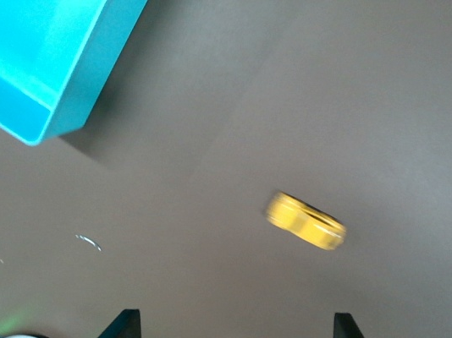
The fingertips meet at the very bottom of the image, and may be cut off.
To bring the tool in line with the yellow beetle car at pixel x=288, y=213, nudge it right.
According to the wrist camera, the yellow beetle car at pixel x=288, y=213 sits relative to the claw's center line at 1.0 in up.
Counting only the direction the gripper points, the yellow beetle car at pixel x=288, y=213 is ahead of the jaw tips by 12.4 in.
